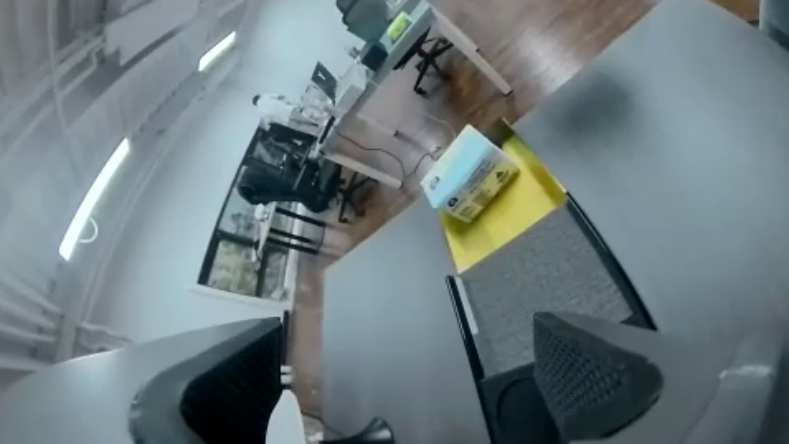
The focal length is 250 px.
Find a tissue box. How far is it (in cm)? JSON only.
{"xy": [466, 174], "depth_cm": 35.5}
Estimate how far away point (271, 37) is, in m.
3.795
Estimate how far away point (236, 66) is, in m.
4.088
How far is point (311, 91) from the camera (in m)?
4.587
